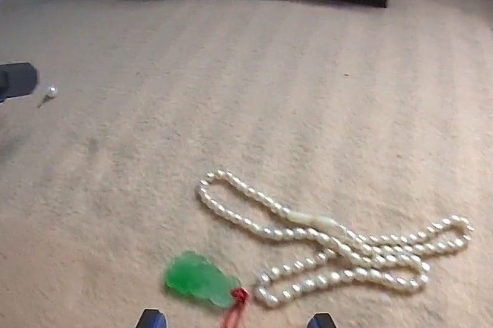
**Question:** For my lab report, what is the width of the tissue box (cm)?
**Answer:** I don't see any tissue box in this image.

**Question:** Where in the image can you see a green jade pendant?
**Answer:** <200, 280>

